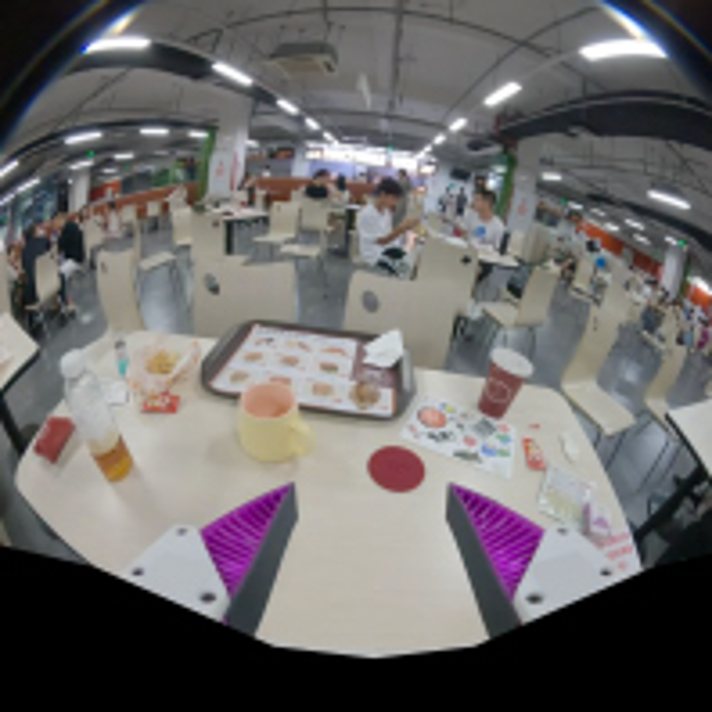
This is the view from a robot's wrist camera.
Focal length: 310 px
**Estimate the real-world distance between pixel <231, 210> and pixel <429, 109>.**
~555.0 cm

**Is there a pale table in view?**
Yes

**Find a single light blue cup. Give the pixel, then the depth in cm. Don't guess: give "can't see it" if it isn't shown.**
can't see it

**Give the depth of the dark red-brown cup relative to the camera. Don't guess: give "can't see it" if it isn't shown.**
It's 55.3 cm away.

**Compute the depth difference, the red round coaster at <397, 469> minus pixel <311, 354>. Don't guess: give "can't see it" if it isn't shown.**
Something like -24.0 cm.

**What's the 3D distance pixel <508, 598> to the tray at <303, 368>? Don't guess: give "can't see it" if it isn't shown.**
That's roughly 61.5 cm.

